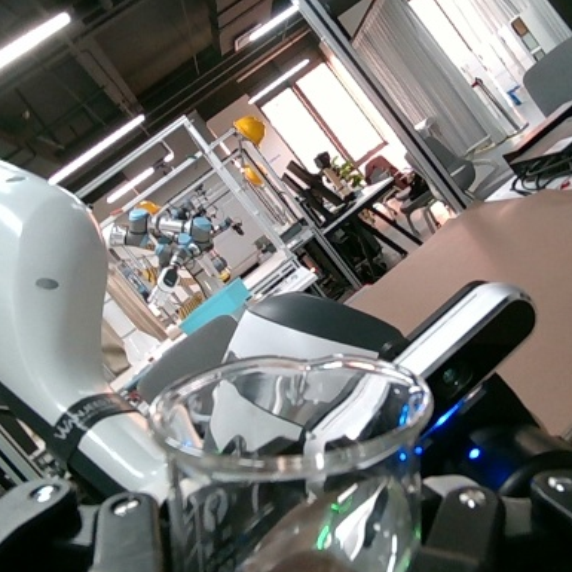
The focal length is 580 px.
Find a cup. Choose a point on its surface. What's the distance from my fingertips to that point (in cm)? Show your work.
Where the fingertips would meet: pixel (319, 443), depth ≈ 16.4 cm
Cup: pixel (296, 462), depth ≈ 9.9 cm
Forward = object depth − fingertip depth = 9.9 − 16.4 = -6.5 cm
Right of the fingertips ≈ 0.0 cm
Down from the fingertips ≈ -2.0 cm
Total distance = √(forward² + right² + down²) = √((-6.5)² + 0.0² + (-2.0)²) = 6.8 cm
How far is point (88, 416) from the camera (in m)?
0.380
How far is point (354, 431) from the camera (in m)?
0.126
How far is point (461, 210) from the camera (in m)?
1.441
